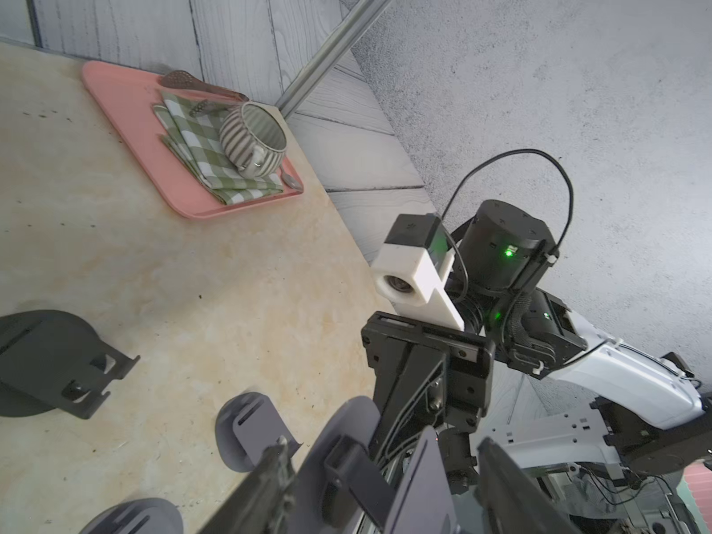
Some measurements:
Please tell me the depth of the point at (556, 113) as seen from the camera.
A. 31.0 centimeters
B. 55.6 centimeters
Answer: B
Please tell me the depth of the point at (664, 174) as seen from the camera.
A. 50.1 centimeters
B. 34.5 centimeters
C. 23.8 centimeters
Answer: A
Please tell me the depth of the point at (416, 420) as seen from the camera.
A. 18.5 centimeters
B. 26.8 centimeters
C. 38.7 centimeters
D. 12.8 centimeters
Answer: A
Please tell me the depth of the point at (310, 392) as seen from the camera.
A. 46.4 centimeters
B. 22.6 centimeters
Answer: A
Please tell me the depth of the point at (44, 481) as seen from the camera.
A. 79.0 centimeters
B. 43.8 centimeters
C. 24.3 centimeters
D. 13.4 centimeters
Answer: C
